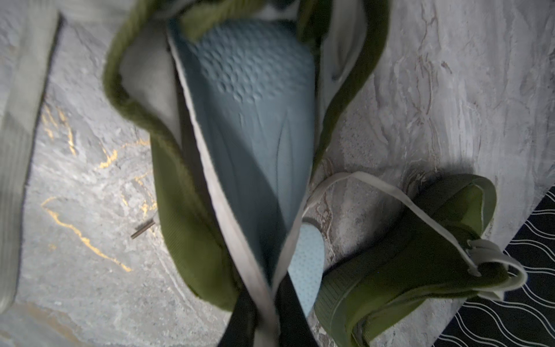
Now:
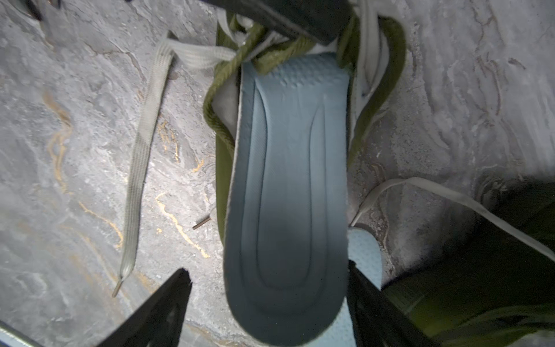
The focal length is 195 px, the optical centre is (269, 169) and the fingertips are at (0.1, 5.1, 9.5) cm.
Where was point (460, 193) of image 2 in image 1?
[393, 186]
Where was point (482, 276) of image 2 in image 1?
[404, 259]
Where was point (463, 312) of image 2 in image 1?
[387, 293]
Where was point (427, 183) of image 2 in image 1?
[368, 177]
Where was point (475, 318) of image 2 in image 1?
[397, 298]
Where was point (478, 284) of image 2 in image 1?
[400, 267]
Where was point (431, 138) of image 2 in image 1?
[374, 133]
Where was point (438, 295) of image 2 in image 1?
[369, 279]
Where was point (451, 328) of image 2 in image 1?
[379, 307]
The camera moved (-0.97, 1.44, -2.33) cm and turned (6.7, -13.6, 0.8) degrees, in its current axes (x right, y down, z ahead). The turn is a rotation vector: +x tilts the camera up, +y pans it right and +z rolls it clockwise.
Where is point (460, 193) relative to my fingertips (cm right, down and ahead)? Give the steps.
Match in image 1: (393, 186)
Lens distortion: small
Without the rotation = (393, 186) rotated by (-6.7, 13.6, -0.8) degrees = (475, 213)
Shift in y = 213 - 193 = 20 px
Pixels from centre = 213 - 169 = 44 px
Depth = (focal length * move down - pixels from centre * move ahead) / shift = (195 * 1.44 - 44 * (-2.33)) / 20 = (280.8 - (-102.52)) / 20 = 383.32 / 20 = 19.2 cm
Right of the camera ≈ 19.0 cm
Down from the camera ≈ 2.2 cm
Offset = (right, down, depth) - fingertips = (19.0, 2.2, 19.2) - (0.1, 5.1, 9.5) = (18.9, -2.9, 9.7) cm
Between the fingers? no
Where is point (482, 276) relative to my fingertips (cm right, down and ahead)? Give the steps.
Match in image 1: (404, 259)
Lens distortion: small
Without the rotation = (404, 259) rotated by (-6.7, 13.6, -0.8) degrees = (505, 313)
Shift in y = 313 - 276 = 37 px
Pixels from centre = 313 - 169 = 144 px
Depth = (focal length * move down - pixels from centre * move ahead) / shift = (195 * 1.44 - 144 * (-2.33)) / 37 = (280.8 - (-335.52)) / 37 = 616.32 / 37 = 16.7 cm
Right of the camera ≈ 18.4 cm
Down from the camera ≈ 8.5 cm
Offset = (right, down, depth) - fingertips = (18.4, 8.5, 16.7) - (0.1, 5.1, 9.5) = (18.3, 3.4, 7.2) cm
Between the fingers? no
